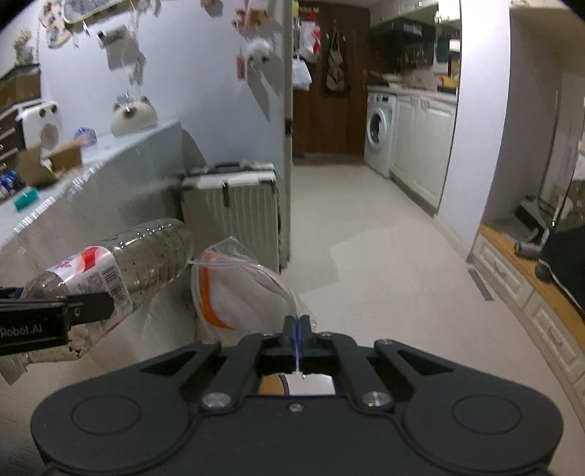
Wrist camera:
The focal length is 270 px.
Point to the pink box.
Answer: No pink box in view, so I can't say.
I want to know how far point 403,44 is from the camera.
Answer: It's roughly 2.186 m from the lens.
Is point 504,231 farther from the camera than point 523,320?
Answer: Yes
